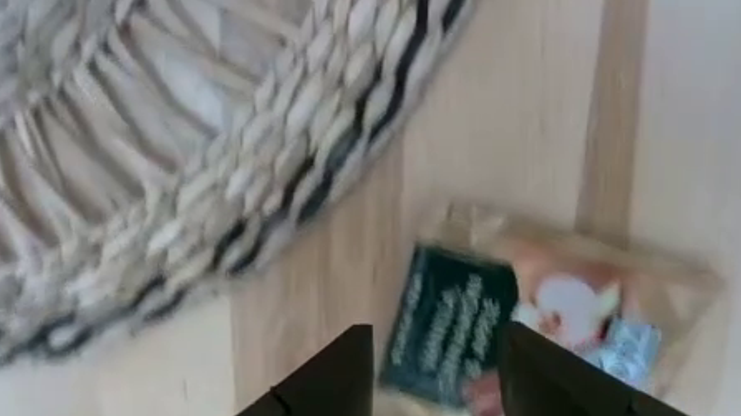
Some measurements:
<question>I'm teleoperating. How do I nudge the gripper in its own frame to get to the packet seen at (x=503, y=269)? Roughly is fine.</question>
<answer>right: 2cm, up: 0cm and forward: 4cm</answer>
